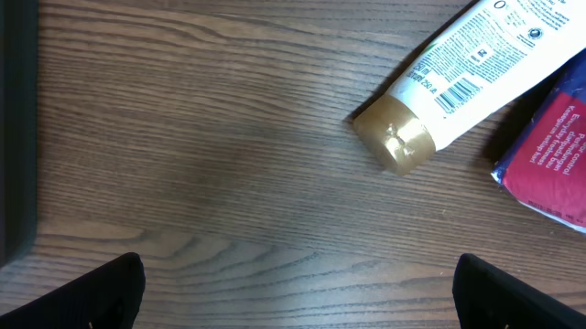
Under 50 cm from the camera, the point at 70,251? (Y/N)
Y

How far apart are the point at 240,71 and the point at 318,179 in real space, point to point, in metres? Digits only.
0.096

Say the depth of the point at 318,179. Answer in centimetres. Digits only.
22.2

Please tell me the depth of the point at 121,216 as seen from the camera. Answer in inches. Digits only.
9.1

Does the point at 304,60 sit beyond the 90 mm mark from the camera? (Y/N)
Y

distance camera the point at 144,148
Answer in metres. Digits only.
0.222

